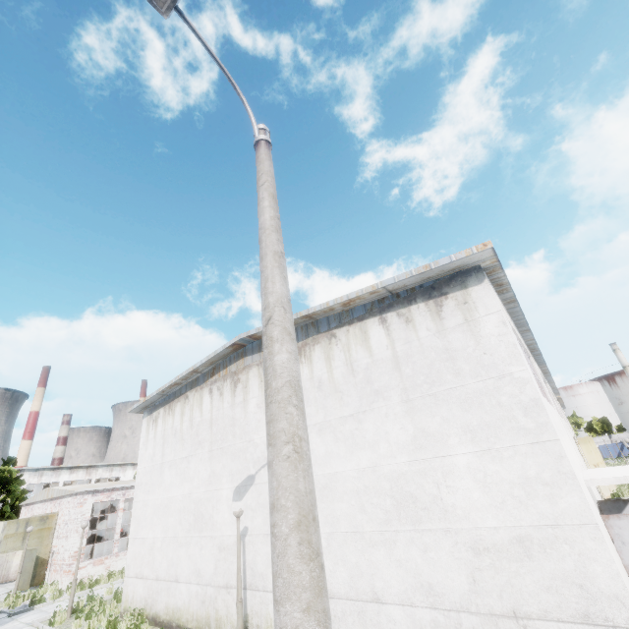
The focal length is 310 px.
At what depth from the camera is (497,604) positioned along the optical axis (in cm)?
573

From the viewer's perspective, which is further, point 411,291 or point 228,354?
point 228,354

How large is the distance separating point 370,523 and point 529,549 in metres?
3.24

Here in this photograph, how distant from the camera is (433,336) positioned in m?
7.88

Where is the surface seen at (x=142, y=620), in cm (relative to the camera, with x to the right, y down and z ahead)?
(-614, 1091, 1120)

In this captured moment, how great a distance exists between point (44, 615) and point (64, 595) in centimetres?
392

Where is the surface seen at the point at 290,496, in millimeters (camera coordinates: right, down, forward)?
(-198, 1499, 2586)

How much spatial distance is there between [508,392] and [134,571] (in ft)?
51.0

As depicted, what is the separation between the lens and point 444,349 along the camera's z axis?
25.0 ft

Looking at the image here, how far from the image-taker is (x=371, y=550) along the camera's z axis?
7.33 m

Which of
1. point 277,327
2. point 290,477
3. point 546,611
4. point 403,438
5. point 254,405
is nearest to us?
point 290,477

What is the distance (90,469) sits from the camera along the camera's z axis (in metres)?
48.5

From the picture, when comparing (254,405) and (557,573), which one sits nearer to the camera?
(557,573)

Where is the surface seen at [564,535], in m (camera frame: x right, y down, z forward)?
(4.34, 3.83, 5.46)

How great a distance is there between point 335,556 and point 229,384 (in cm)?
679

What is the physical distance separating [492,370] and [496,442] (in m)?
1.49

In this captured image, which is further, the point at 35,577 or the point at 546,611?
the point at 35,577

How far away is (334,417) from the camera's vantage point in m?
8.98

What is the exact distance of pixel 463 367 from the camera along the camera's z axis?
286 inches

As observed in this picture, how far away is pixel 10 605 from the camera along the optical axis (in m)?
15.8

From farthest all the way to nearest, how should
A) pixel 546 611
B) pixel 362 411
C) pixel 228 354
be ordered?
pixel 228 354 > pixel 362 411 > pixel 546 611

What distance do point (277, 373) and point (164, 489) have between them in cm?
1327

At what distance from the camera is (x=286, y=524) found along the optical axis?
250cm
